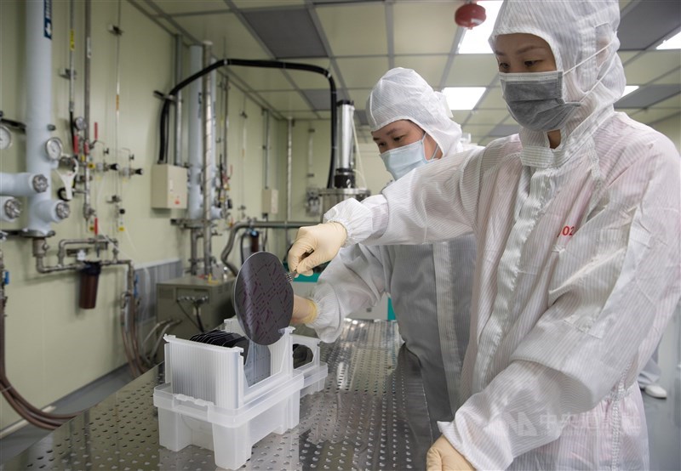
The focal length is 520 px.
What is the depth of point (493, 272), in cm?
86.9
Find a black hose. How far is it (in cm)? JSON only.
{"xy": [248, 64], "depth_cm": 254.9}
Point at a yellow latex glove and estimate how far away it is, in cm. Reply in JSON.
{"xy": [316, 246], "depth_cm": 93.1}
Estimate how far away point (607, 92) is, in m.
0.819
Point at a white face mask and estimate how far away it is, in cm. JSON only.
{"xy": [540, 97], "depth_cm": 82.3}
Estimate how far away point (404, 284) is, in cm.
119.6
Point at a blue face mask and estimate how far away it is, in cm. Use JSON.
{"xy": [406, 158], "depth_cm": 122.2}
